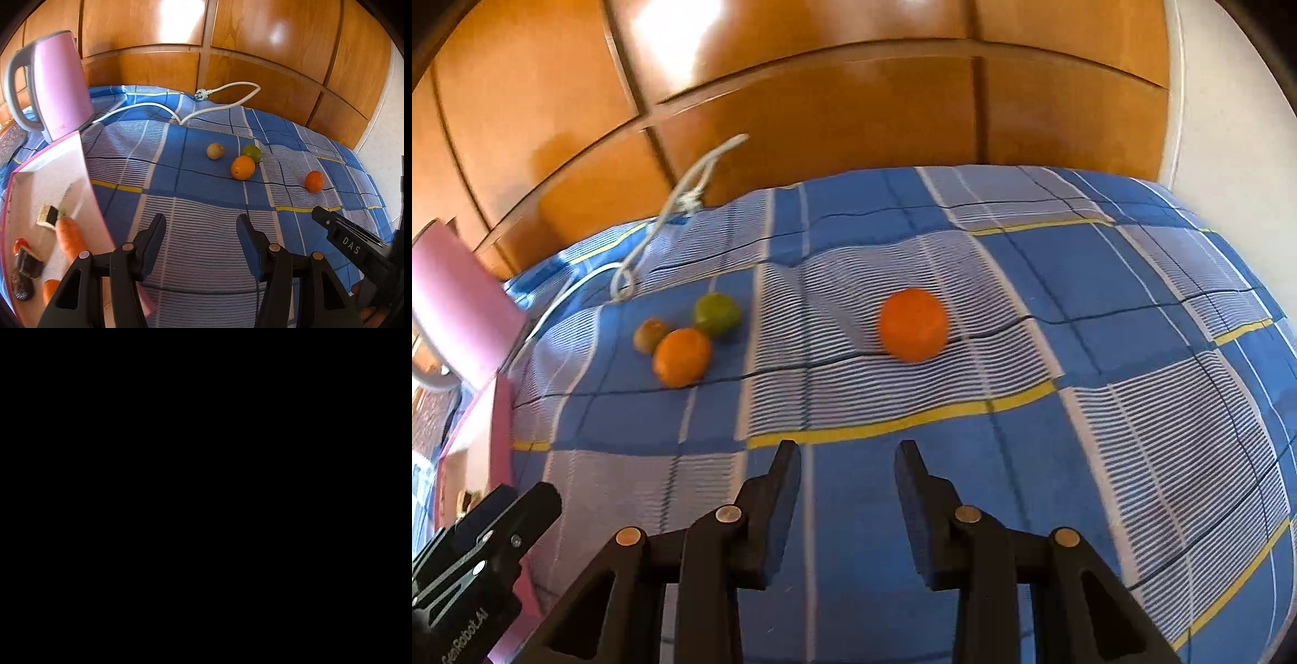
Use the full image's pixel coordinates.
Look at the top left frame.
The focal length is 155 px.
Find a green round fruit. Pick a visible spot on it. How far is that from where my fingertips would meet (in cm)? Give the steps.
Where the fingertips would meet: at (200, 216), depth ≈ 13.1 cm
Green round fruit: at (251, 152), depth ≈ 23.5 cm
Ahead = object depth - fingertip depth = 23.5 - 13.1 = 10.4 cm
Right of the fingertips ≈ 8.2 cm
Down from the fingertips ≈ -7.2 cm
Total distance = √(ahead² + right² + down²) = √(10.4² + 8.2² + (-7.2)²) = 15.1 cm
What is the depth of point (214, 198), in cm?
19.5
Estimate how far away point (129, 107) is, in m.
0.318
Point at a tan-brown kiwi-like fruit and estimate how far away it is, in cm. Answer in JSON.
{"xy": [215, 151], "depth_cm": 23.5}
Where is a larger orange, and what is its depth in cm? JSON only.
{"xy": [243, 167], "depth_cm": 21.1}
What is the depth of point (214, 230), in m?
0.165
